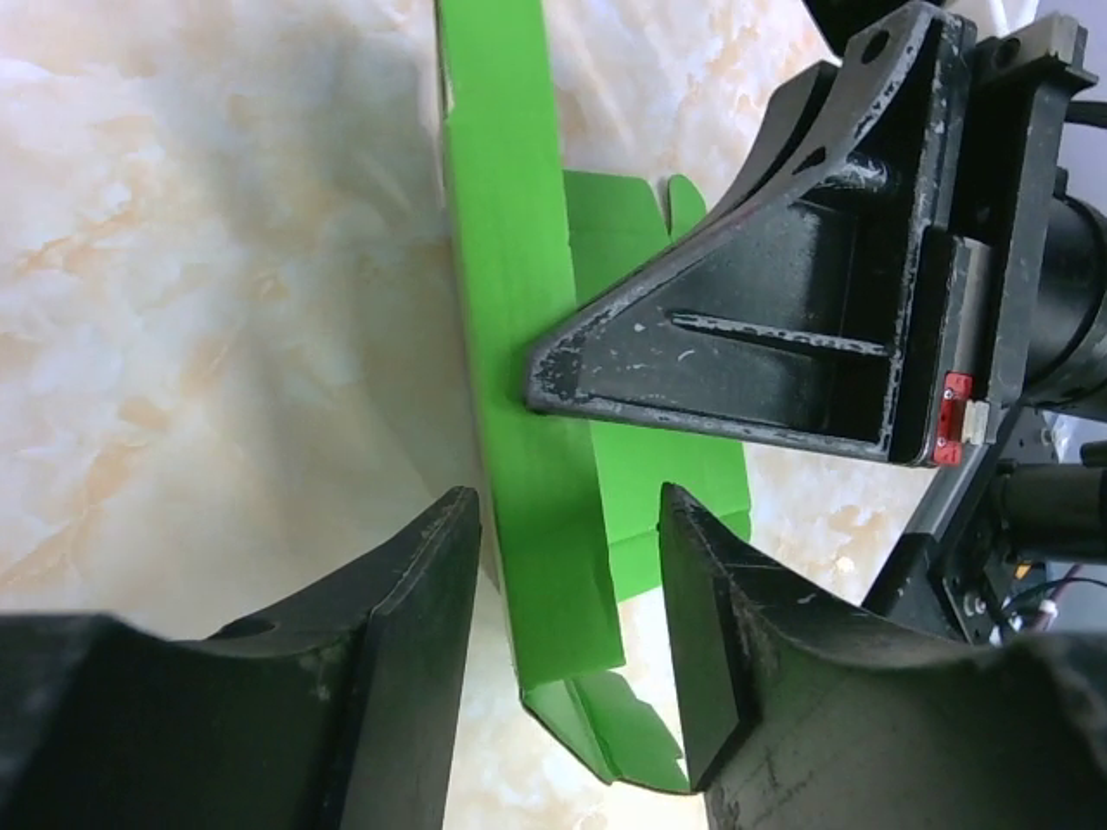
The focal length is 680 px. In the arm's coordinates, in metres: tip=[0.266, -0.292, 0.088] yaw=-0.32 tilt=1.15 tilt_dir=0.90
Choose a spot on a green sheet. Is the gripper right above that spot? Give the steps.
Green sheet: pixel (575, 483)
Going straight down, the gripper lands at: (566, 503)
Error right in the picture: about -0.002 m
Error up in the picture: about 0.005 m
Picture right, in the arm's axes = (cos(yaw), sin(yaw)) = (cos(-0.32), sin(-0.32)) = (0.949, -0.315)
Picture up, in the arm's axes = (-sin(yaw), cos(yaw)) = (0.315, 0.949)
Move = error right * picture right + error up * picture up = -0.002 * (0.949, -0.315) + 0.005 * (0.315, 0.949) = (0.000, 0.005) m
New position = tip + move = (0.266, -0.292) + (0.000, 0.005) = (0.266, -0.287) m
Length of the move = sqrt(0.000^2 + 0.005^2) = 0.005 m
Lined up (within 0.02 m)? 0.005 < 0.02, so yes
